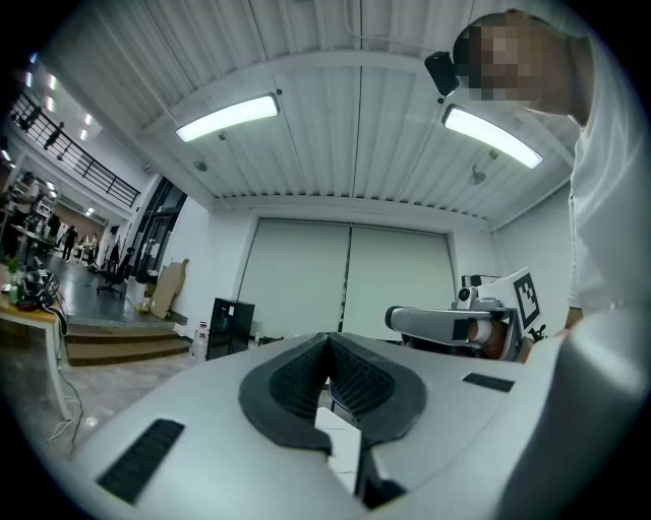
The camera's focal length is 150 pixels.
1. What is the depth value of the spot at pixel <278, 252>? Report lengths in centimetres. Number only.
269.3
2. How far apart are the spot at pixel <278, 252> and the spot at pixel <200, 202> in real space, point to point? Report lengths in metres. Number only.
2.038
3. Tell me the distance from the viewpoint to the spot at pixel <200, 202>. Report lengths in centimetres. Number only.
256.7
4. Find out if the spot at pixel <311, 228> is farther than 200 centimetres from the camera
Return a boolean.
True
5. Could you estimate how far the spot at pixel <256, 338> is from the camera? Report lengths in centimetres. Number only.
210.0
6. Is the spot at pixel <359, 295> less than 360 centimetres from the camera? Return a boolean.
True
